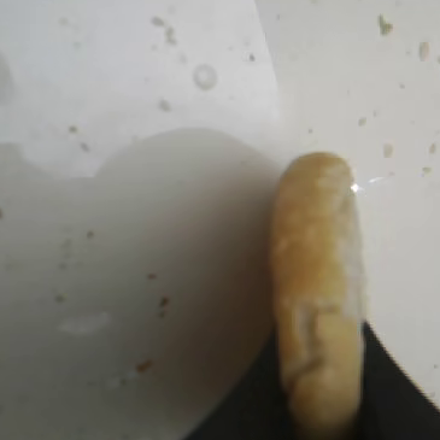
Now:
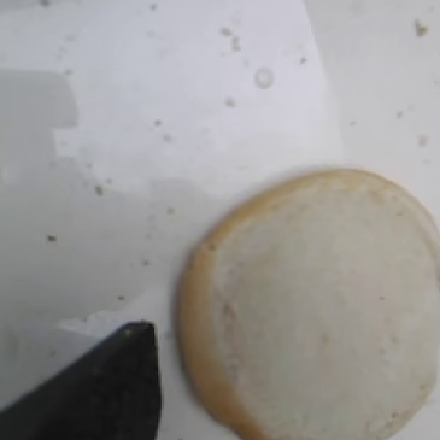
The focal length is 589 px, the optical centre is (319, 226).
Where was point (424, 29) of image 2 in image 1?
[389, 27]
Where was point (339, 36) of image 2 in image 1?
[293, 31]
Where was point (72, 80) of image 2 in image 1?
out of view
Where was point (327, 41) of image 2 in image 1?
[279, 36]
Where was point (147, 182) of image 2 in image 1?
[61, 201]
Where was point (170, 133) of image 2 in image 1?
[90, 141]
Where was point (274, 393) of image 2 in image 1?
out of view
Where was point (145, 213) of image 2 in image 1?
[58, 238]
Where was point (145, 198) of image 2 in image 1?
[58, 220]
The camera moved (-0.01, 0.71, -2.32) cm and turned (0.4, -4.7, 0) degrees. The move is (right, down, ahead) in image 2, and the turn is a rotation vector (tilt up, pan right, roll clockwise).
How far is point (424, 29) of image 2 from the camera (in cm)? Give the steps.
Match in image 1: (389, 27)
Lens distortion: small
Corrected for the turn = (389, 27) rotated by (-0.4, 4.7, 0) degrees = (438, 29)
Shift in x = 438 - 424 = 14 px
Pixels from centre = 438 - 319 = 119 px
Depth = (focal length * move right - pixels from centre * move ahead) / shift = (589 * (-0.01) - 119 * (-2.32)) / 14 = (-5.89 - (-276.08)) / 14 = 270.19 / 14 = 19.3 cm
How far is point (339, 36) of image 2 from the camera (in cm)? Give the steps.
Match in image 1: (293, 31)
Lens distortion: small
Corrected for the turn = (293, 31) rotated by (-0.4, 4.7, 0) degrees = (341, 36)
Shift in x = 341 - 339 = 2 px, too small to triangulate
Depth by eye: about 17.7 cm
